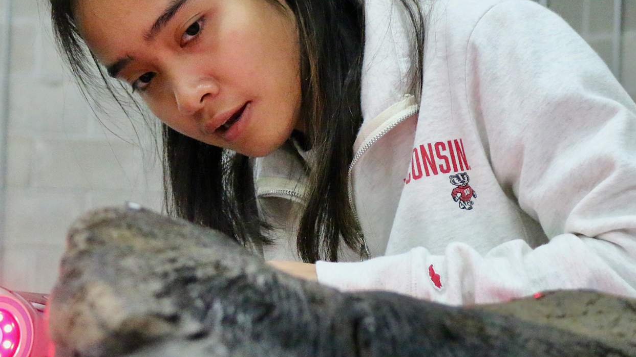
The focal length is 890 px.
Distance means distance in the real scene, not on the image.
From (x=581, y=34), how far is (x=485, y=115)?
1749mm

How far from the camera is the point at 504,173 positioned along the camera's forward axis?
2.88ft

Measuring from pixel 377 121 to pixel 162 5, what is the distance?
0.25m

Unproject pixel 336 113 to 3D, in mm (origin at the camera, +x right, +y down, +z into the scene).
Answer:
(20, -72, 977)

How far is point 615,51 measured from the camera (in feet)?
7.81

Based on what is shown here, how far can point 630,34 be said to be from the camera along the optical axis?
237cm

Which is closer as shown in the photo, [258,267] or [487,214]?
[258,267]

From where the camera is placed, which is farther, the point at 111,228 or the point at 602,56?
the point at 602,56

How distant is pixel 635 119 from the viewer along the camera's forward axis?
2.49 ft

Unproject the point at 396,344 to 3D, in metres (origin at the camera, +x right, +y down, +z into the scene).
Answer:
(0.03, 0.06, 0.33)

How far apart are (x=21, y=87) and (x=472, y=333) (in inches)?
94.9

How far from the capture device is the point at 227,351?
0.30m

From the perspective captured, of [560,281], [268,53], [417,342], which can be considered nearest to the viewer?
[417,342]

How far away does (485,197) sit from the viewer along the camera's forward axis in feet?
2.95

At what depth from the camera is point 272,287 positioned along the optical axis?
335 millimetres

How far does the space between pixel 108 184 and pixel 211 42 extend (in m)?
1.74

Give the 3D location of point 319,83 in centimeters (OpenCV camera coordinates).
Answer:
(0, -11, 100)

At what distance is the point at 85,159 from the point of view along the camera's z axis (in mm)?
2589

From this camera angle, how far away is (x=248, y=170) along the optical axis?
1.27m

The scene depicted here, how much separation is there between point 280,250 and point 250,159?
158mm

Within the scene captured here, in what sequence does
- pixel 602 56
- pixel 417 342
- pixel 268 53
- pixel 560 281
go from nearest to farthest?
pixel 417 342
pixel 560 281
pixel 268 53
pixel 602 56

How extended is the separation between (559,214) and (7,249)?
82.4 inches

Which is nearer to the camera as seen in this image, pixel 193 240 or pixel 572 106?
pixel 193 240
